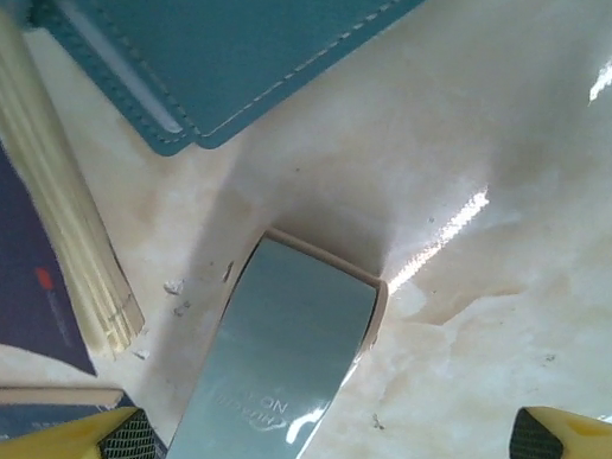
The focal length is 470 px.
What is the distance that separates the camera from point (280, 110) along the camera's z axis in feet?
0.396

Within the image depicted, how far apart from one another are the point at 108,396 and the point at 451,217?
0.583ft

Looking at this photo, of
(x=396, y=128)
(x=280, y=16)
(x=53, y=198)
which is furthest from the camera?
(x=53, y=198)

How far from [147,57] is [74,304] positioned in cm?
8.7

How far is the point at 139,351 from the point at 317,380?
0.112 m

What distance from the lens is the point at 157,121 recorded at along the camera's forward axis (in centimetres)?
12.2

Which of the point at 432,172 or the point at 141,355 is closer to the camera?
the point at 432,172

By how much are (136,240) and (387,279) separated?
0.276 feet

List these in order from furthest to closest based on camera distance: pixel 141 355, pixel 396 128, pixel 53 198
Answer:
pixel 141 355 → pixel 53 198 → pixel 396 128

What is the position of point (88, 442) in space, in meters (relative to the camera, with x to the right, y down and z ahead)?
(-0.035, 0.034, 0.075)

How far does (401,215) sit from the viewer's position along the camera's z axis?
0.127 m

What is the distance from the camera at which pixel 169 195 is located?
0.145 metres

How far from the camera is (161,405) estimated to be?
213 mm

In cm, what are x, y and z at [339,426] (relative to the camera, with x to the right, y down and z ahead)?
(1.4, 8.1, 18.7)

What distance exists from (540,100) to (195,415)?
11.2 cm

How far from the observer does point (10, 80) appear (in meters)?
0.127

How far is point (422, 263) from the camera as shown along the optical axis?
0.439ft

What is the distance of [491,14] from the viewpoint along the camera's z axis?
96mm

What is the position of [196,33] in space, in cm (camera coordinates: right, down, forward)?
(-2.3, -4.0, 10.0)

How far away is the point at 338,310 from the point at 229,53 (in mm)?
63

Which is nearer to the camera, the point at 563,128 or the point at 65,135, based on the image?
the point at 563,128

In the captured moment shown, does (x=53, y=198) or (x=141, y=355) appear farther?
(x=141, y=355)

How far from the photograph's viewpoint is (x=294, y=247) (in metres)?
0.124
